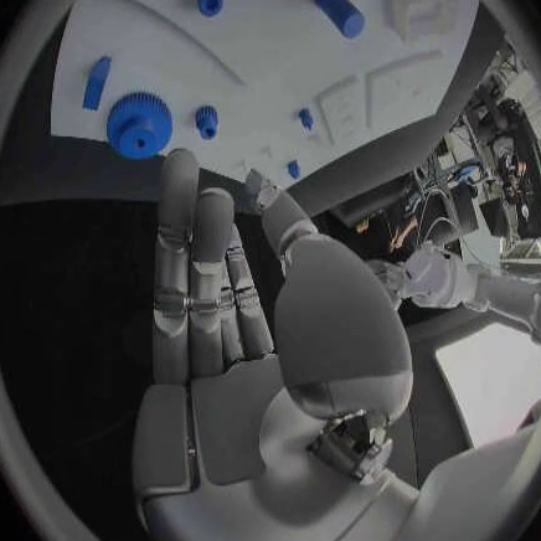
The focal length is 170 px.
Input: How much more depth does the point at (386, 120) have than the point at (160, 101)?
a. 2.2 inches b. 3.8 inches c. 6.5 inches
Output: b. 3.8 inches
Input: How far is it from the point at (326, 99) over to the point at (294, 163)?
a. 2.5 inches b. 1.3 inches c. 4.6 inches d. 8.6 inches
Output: c. 4.6 inches
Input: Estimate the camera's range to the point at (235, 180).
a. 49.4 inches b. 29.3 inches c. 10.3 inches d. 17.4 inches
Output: c. 10.3 inches
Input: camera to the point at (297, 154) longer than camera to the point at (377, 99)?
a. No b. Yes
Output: b. Yes
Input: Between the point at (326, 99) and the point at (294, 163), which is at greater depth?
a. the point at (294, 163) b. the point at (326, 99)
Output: a. the point at (294, 163)
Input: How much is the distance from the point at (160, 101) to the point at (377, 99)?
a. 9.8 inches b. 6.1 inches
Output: a. 9.8 inches
